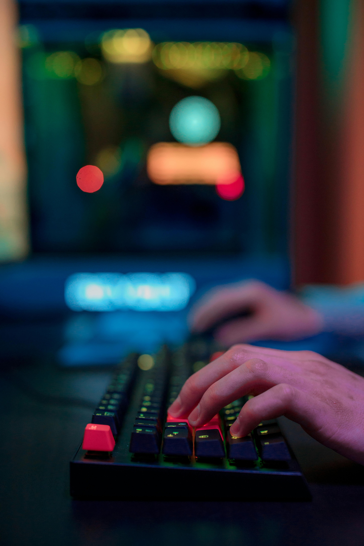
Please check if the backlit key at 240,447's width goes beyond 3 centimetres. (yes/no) No
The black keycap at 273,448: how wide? About 1.6 centimetres
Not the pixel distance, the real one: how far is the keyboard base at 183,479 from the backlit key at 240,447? About 3.7 centimetres
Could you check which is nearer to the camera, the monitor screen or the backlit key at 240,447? The backlit key
